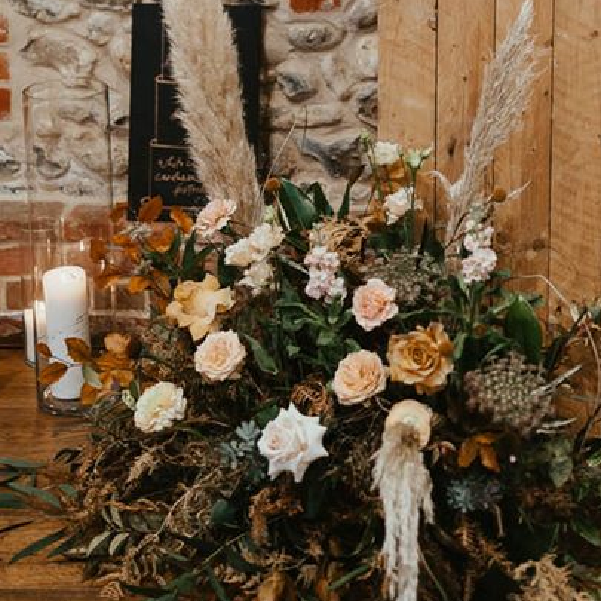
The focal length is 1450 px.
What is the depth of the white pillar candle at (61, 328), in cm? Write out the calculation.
Edge pixels: (64, 264), (64, 402)
Actual size ≈ 29.1 cm
Size in pixels = 402 - 264 = 138 px
Distance = focal length · actual size / size in pixels = 1450 · 29.1 / 138 = 305.8 cm
